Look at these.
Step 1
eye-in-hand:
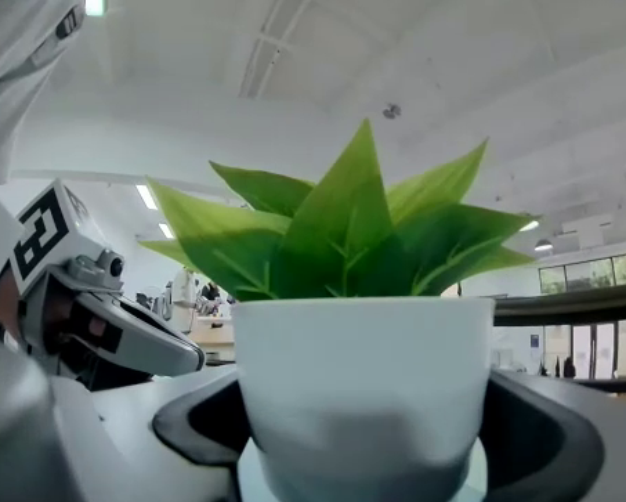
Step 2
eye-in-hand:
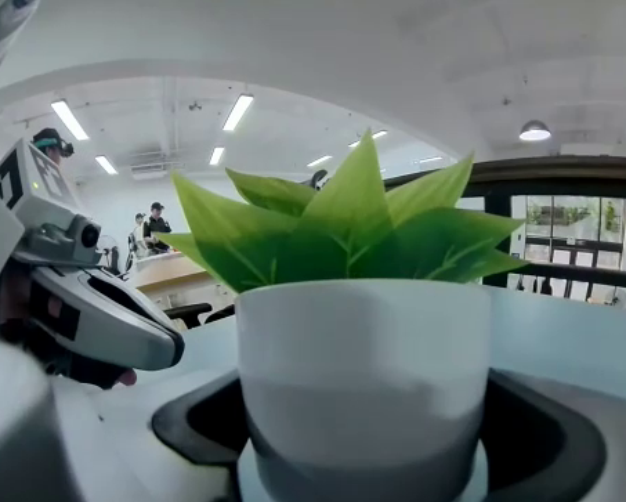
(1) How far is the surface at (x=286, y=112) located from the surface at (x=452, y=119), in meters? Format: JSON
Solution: {"answer_m": 3.5}
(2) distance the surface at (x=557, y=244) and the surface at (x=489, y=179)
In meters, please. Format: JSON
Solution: {"answer_m": 8.2}
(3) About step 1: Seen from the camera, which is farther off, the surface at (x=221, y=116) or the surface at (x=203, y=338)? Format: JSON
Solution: {"answer": "surface at (x=221, y=116)"}
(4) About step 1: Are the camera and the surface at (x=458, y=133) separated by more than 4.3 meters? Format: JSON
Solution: {"answer": false}
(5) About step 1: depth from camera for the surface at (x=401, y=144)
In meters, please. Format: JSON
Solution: {"answer_m": 3.3}
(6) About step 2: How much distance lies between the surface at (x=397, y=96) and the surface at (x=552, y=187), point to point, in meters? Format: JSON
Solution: {"answer_m": 3.0}
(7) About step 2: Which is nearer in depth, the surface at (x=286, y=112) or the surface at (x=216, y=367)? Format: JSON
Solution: {"answer": "surface at (x=216, y=367)"}
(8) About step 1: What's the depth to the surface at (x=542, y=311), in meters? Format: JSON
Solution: {"answer_m": 0.3}
